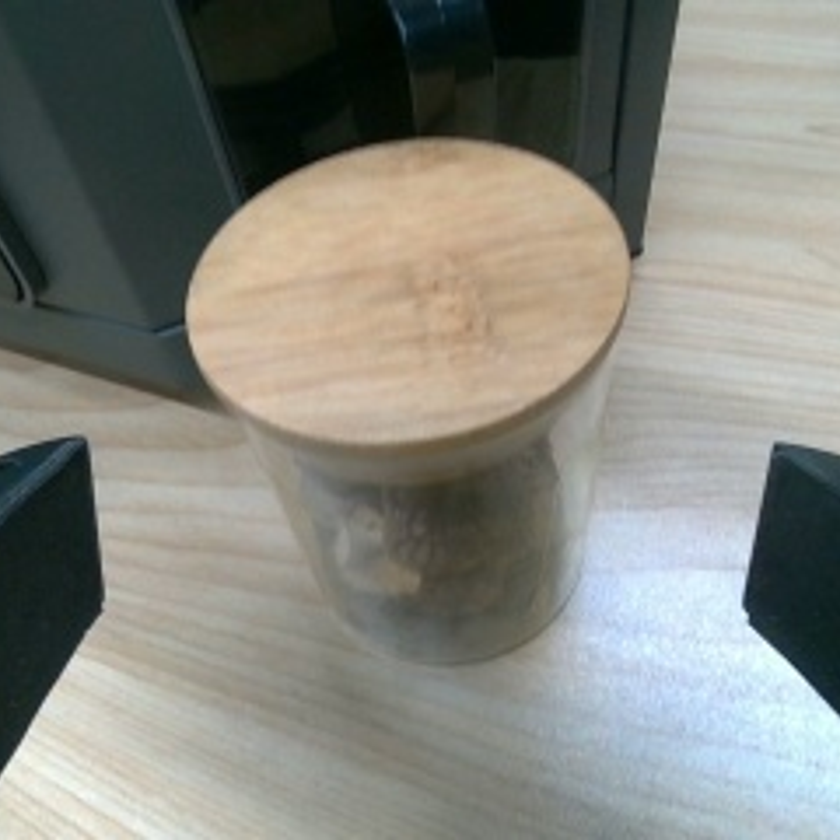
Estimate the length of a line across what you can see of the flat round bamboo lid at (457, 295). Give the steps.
True size ~ 6.5 cm
Endpoints: (190, 295), (624, 295)
Size in the image = 624 - 190 = 434 px
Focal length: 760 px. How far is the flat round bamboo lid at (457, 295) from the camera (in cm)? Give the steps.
Depth = focal length * true size / size in the image = 760 * 6.5 / 434 = 11.4 cm
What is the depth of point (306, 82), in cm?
15.0
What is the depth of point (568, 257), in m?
0.11
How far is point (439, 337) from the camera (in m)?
0.11
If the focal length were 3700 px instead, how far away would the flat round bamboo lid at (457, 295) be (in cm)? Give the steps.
Depth = focal length * true size / size in the image = 3700 * 6.5 / 434 = 55.4 cm
